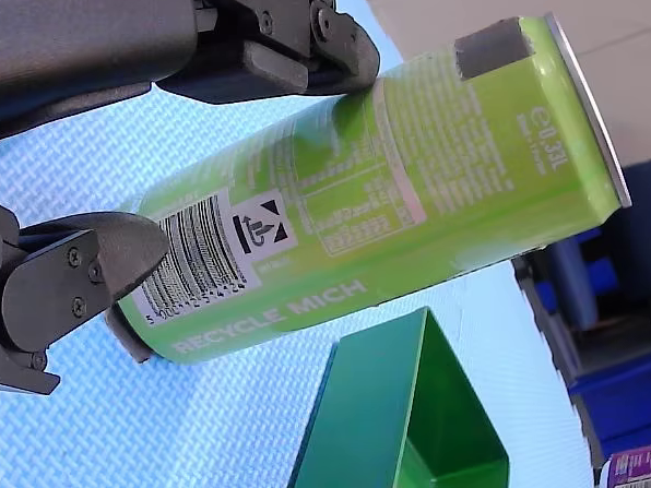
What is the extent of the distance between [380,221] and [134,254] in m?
0.059

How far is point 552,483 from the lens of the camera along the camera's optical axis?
0.596 m

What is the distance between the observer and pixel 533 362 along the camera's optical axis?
648 millimetres

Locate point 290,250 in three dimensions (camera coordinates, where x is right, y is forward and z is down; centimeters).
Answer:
(-0.9, 18.1, 0.2)

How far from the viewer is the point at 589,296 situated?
2104 mm

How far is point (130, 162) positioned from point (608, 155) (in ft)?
0.511

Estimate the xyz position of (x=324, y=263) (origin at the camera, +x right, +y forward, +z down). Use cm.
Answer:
(0.0, 18.0, 0.5)

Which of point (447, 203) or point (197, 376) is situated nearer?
point (447, 203)

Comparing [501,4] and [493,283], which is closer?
[493,283]

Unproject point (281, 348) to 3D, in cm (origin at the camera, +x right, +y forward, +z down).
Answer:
(-1.7, 27.9, 4.0)

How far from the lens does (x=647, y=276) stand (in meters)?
2.142

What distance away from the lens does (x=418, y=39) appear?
2.403 m

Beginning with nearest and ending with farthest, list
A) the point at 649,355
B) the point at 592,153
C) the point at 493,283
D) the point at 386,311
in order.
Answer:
the point at 592,153 < the point at 386,311 < the point at 493,283 < the point at 649,355

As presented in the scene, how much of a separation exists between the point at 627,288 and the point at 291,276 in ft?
7.519

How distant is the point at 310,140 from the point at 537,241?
0.061 m

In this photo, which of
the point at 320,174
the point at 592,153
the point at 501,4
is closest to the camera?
the point at 592,153

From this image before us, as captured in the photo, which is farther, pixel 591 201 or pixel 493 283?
pixel 493 283

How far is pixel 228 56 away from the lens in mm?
125

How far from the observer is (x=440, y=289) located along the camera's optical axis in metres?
0.473

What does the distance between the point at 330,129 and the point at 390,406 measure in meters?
0.122

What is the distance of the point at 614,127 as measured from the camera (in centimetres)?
234.8

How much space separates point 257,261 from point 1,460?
0.267ft

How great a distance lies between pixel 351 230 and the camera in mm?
174
